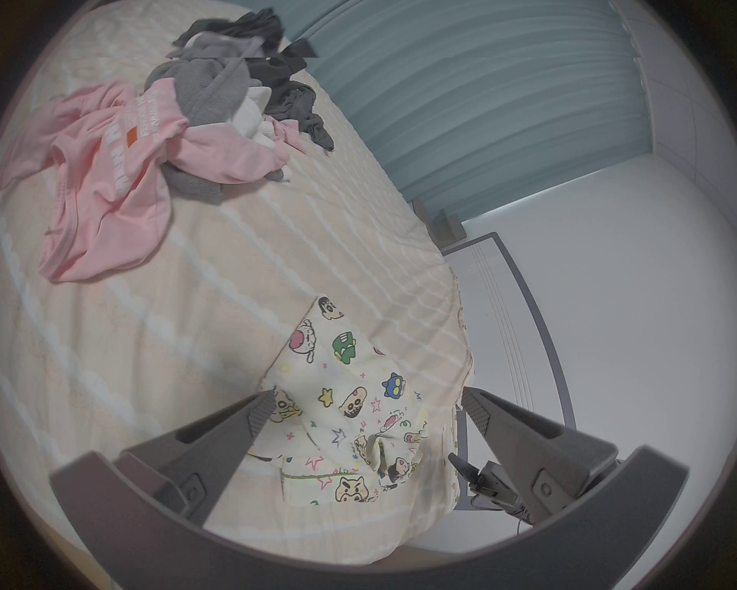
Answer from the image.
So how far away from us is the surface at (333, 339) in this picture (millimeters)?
Close to 259 millimeters.
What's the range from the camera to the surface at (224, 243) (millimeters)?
It's roughly 198 millimeters from the lens.
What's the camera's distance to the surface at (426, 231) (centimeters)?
121.7 centimeters from the camera.
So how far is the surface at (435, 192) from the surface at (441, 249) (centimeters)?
About 44.3 centimeters.
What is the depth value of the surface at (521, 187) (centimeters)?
Around 117.6 centimeters.
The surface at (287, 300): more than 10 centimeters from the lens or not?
Yes.
